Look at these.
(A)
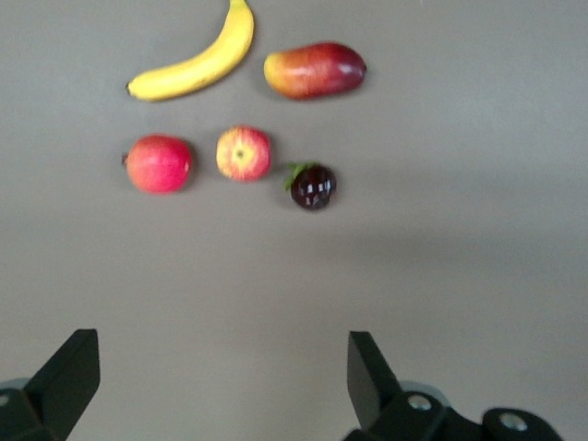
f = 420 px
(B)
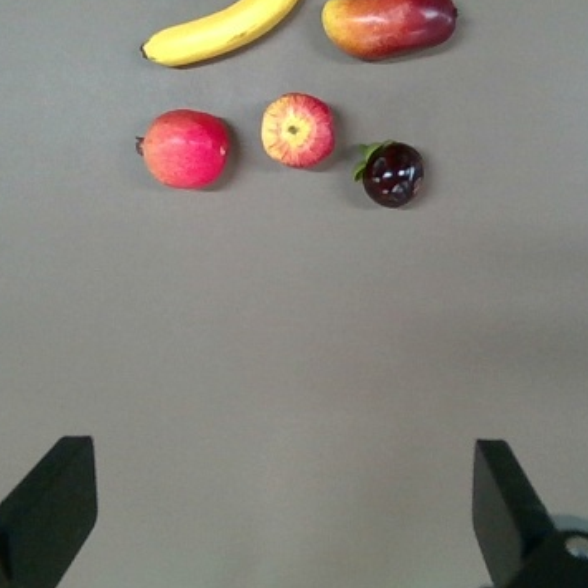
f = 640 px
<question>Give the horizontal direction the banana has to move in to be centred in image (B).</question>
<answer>right</answer>
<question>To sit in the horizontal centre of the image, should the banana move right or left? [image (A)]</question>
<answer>right</answer>
